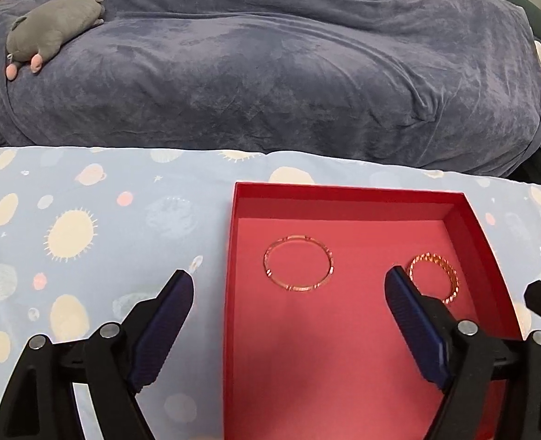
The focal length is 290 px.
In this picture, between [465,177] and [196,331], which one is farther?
[465,177]

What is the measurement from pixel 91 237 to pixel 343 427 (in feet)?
0.920

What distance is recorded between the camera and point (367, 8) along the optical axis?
0.782 meters

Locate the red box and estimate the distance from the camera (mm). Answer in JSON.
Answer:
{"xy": [240, 309], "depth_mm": 225}

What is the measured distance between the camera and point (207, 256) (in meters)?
0.253

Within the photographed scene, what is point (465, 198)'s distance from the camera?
253 mm

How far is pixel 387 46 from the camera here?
756mm

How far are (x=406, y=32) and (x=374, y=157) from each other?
0.535 meters

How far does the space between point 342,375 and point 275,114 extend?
0.637m

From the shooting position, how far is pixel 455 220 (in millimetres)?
271

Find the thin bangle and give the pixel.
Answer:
(298, 263)

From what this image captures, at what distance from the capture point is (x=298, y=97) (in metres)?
0.666

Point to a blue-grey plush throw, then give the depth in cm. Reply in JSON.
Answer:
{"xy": [268, 43], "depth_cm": 65.5}

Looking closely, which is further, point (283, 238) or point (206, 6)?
point (206, 6)

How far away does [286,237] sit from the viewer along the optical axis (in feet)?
0.880

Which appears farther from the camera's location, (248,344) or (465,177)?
(465,177)

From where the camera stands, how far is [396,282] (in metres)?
0.102

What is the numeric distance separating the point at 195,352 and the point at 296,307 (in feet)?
0.296

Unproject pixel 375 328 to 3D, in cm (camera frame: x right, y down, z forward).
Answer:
(8.7, 9.4, 22.1)

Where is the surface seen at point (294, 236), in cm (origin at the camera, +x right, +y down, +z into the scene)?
(2.3, 1.6, 26.9)
